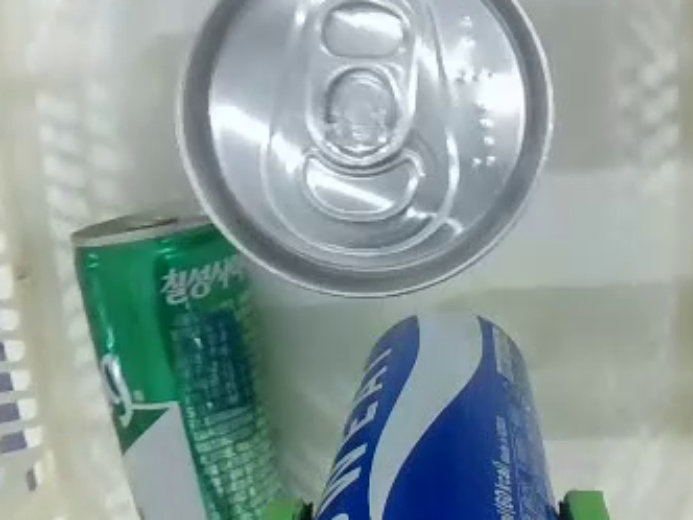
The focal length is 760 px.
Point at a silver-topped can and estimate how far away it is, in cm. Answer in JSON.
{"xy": [366, 107], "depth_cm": 10.0}
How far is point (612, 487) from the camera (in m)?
0.253
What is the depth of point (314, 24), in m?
0.098
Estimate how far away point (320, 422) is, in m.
0.260
